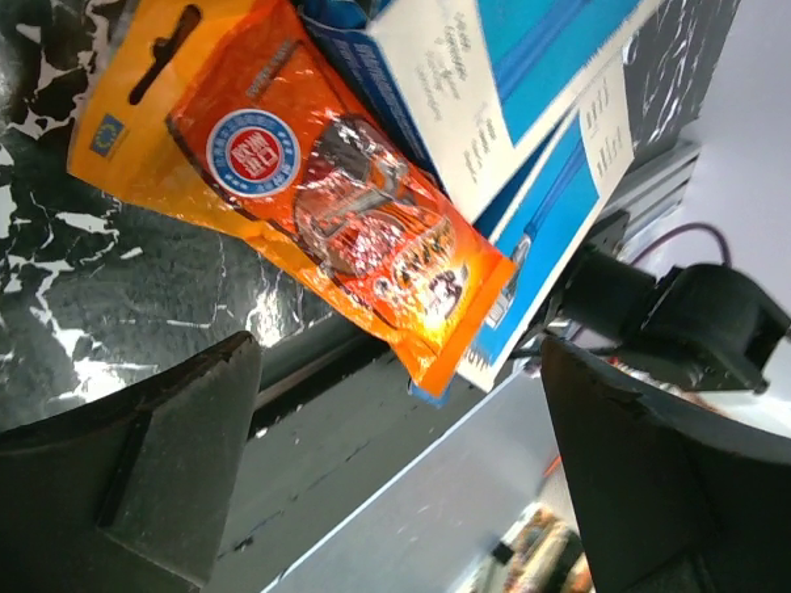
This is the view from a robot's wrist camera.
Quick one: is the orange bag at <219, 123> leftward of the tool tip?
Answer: Yes
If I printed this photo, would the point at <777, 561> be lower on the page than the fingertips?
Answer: Yes
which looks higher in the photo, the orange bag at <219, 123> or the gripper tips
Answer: The orange bag at <219, 123>
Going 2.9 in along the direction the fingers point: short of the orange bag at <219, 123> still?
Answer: No
